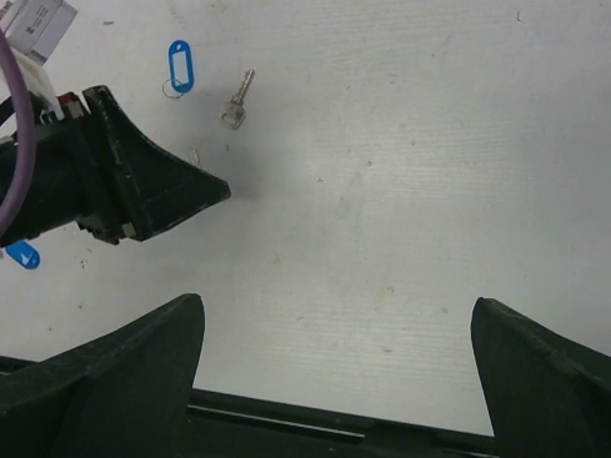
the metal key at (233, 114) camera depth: 43 cm
